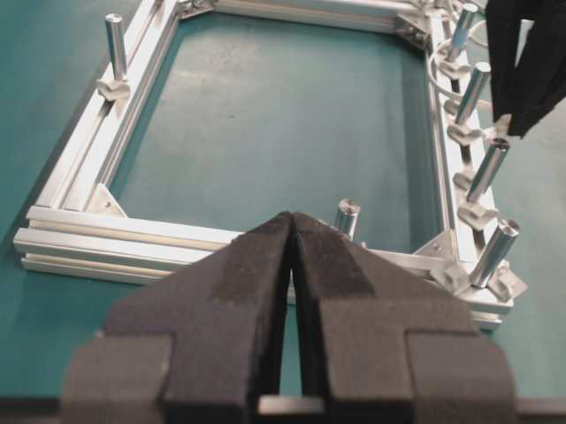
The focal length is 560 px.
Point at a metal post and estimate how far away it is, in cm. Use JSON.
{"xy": [506, 234], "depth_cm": 30.2}
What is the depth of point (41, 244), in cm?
33.8
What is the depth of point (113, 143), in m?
0.412
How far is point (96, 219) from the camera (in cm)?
35.1
